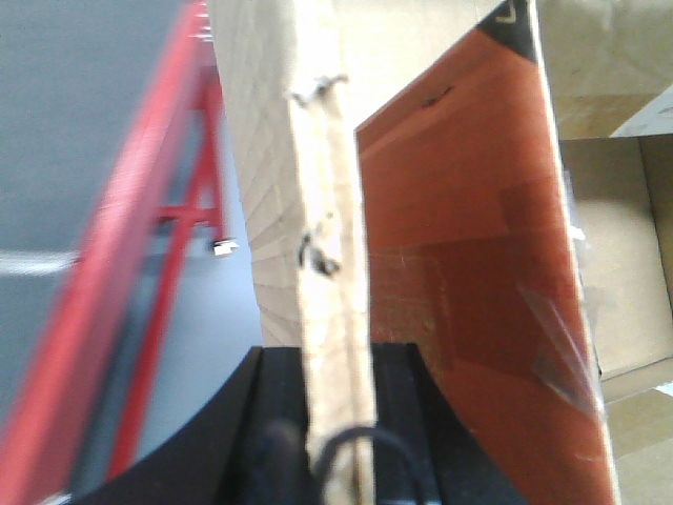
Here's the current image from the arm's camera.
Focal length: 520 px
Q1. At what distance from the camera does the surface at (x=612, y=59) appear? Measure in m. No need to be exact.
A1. 0.25 m

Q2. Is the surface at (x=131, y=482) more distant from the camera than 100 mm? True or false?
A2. False

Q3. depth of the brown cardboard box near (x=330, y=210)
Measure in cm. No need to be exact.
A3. 9 cm

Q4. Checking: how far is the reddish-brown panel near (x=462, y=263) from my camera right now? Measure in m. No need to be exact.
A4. 0.18 m

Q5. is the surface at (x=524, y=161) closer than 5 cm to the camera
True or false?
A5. False

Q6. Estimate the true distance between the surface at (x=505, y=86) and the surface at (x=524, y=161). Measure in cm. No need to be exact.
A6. 2 cm

